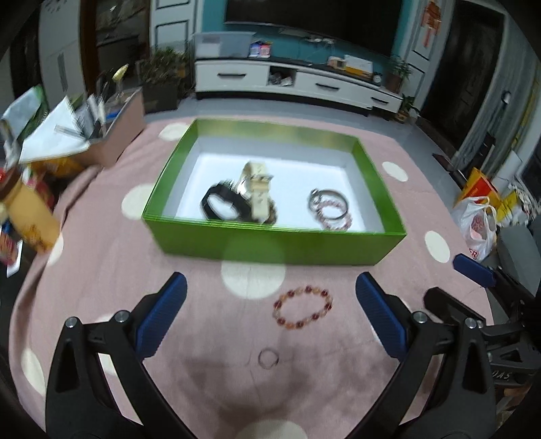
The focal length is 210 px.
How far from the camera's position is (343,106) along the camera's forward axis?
1755 millimetres

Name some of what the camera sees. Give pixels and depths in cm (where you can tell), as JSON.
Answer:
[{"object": "silver bangle", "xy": [328, 203]}, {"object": "black band", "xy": [221, 203]}, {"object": "green box", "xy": [271, 243], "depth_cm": 19.7}, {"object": "pink bead bracelet", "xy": [335, 218]}, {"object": "cream watch", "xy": [257, 189], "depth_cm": 23.5}]

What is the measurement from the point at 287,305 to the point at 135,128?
45.3 centimetres

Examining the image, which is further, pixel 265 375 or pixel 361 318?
pixel 361 318

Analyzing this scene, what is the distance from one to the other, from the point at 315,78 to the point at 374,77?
0.722 m

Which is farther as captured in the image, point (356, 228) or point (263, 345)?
point (356, 228)

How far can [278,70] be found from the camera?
1.492 meters

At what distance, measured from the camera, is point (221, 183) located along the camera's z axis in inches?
8.49

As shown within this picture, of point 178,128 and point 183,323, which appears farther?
point 178,128

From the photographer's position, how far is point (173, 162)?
23.5 cm

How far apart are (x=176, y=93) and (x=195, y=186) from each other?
1.491m

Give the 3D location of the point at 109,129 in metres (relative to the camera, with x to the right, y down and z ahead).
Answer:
(-0.293, -0.154, 0.270)

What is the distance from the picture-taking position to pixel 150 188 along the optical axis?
0.287m

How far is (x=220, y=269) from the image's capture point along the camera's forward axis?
224 millimetres

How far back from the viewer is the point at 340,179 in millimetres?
353

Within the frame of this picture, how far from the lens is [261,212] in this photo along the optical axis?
0.772ft

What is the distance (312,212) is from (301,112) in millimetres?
1553

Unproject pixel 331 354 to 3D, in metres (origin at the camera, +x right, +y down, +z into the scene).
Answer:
(0.064, 0.148, 0.175)
